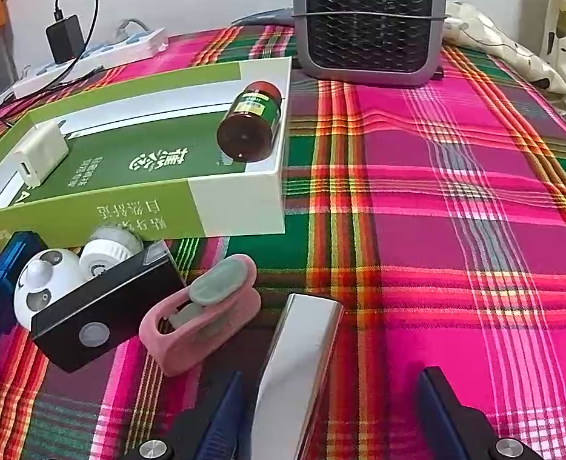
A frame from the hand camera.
How far is the shiny silver bar @ (297,391) from the spot at (375,91)?
A. 2.553 m
B. 0.245 m
C. 0.535 m
D. 1.169 m

B

Which is farther from the spot the photo was taken from, the shiny silver bar @ (297,391) or the spot at (37,143)?
A. the shiny silver bar @ (297,391)
B. the spot at (37,143)

B

Please estimate how far the spot at (246,177) lies from the spot at (37,143).
A. 0.186 m
B. 0.266 m

A

Measure how far the spot at (133,354) and the spot at (309,97) are from each other.
A. 0.111 m
B. 0.219 m

B

At what distance from the camera does the spot at (133,354) appear?
A. 0.135 m
B. 0.069 m

A

Which one is farther, camera-wise: the spot at (375,91) or the spot at (213,6)?
A. the spot at (213,6)
B. the spot at (375,91)

A

Depth reading at the spot at (521,242)?
A. 0.154 m
B. 0.024 m
C. 0.082 m
D. 0.044 m

A

